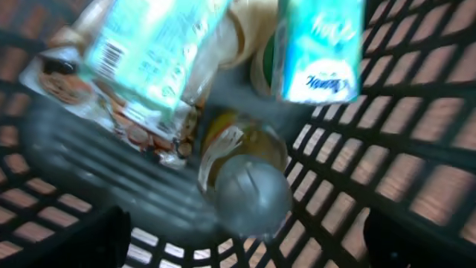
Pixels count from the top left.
From the gripper's fingertips, which is farther away: the bottle located at (x=245, y=186) or the pale green packet located at (x=148, y=52)? the pale green packet
Direction check: does moving the snack bag located at (x=142, y=131) to the bottle located at (x=245, y=186) mean going left or right in the image? right
Tell me whether the pale green packet located at (x=148, y=52) needs to go down or up in the image to reach the snack bag located at (x=142, y=131). down
i need to know: does the bottle located at (x=245, y=186) go farther from the camera or closer to the camera when it's moved to the snack bag located at (x=142, y=131)? farther
